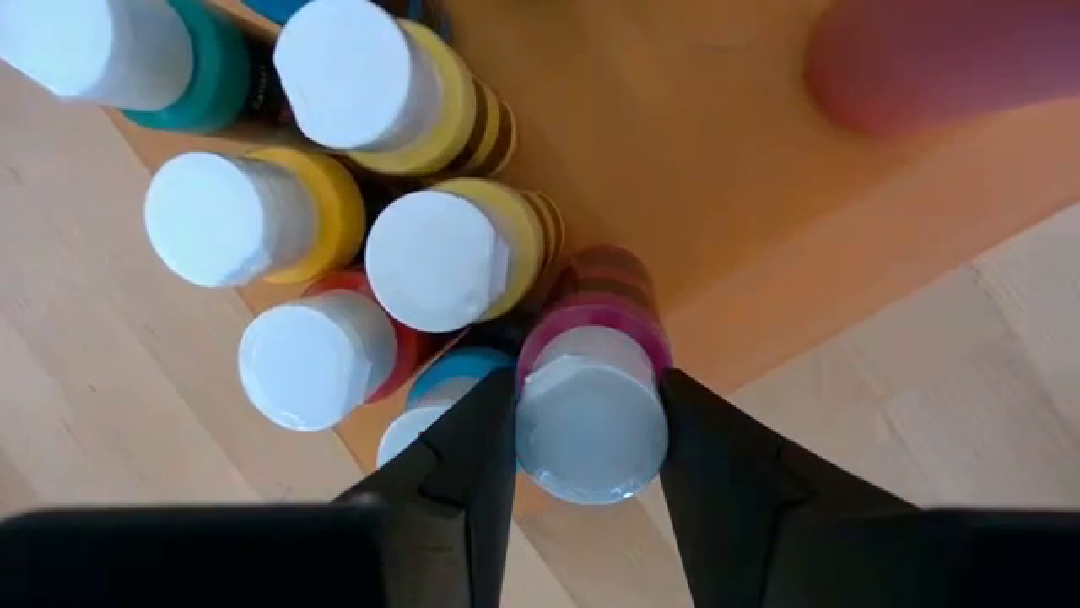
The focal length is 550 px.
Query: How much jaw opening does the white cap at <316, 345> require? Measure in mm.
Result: Approximately 31 mm.
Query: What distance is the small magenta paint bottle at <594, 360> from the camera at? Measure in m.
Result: Around 0.091 m.
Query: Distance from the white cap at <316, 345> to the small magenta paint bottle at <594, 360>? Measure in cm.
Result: Straight line: 5.7 cm.
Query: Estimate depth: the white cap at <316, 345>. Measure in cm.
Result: The depth is 10.9 cm.
